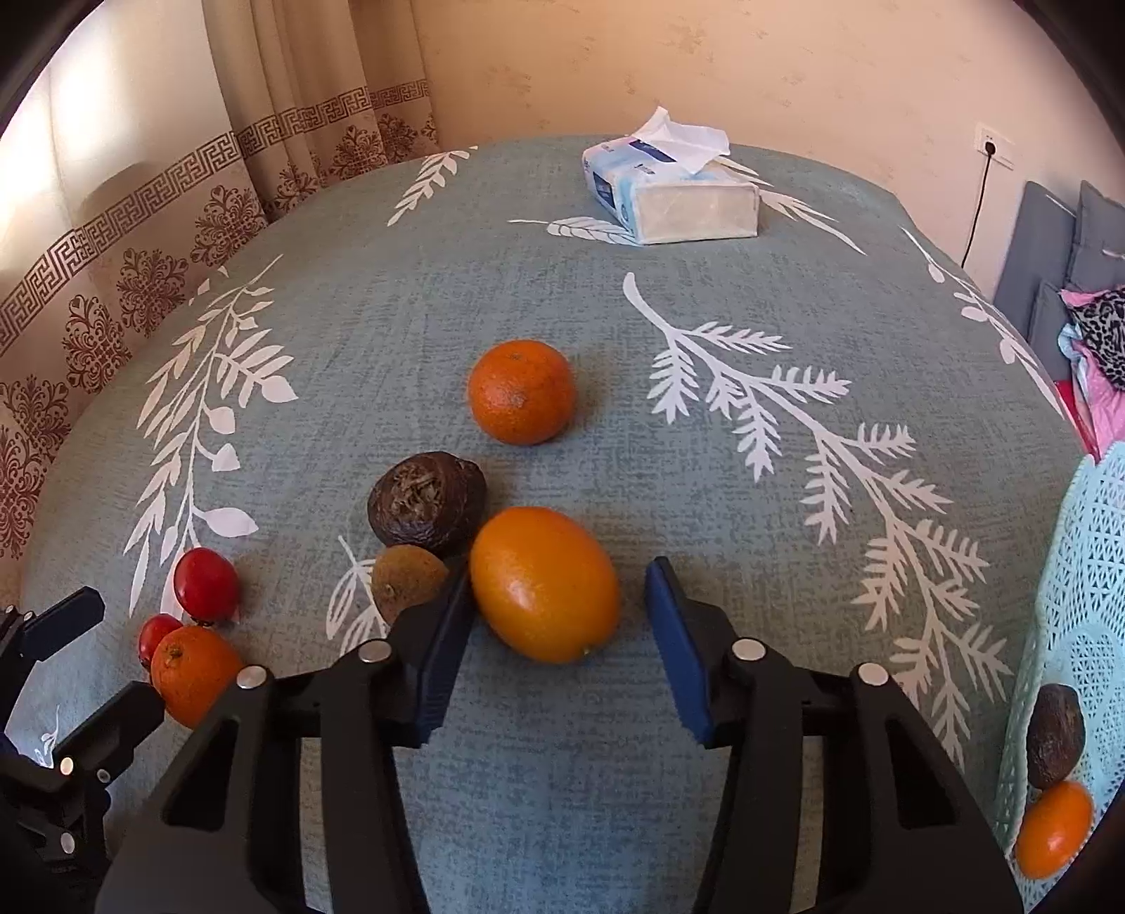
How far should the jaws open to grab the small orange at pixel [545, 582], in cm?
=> 3.5 centimetres
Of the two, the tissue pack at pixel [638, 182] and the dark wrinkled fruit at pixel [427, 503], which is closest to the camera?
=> the dark wrinkled fruit
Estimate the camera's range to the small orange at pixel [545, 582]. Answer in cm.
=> 10.1 centimetres
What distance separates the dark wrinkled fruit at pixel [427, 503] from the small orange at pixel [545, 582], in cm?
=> 4.9 centimetres
